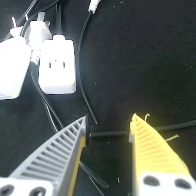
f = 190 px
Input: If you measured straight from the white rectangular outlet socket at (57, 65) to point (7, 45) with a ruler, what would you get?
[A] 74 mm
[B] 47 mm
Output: B
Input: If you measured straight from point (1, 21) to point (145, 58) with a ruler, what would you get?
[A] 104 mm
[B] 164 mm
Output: B
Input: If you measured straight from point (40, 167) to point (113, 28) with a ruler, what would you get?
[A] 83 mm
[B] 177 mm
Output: B
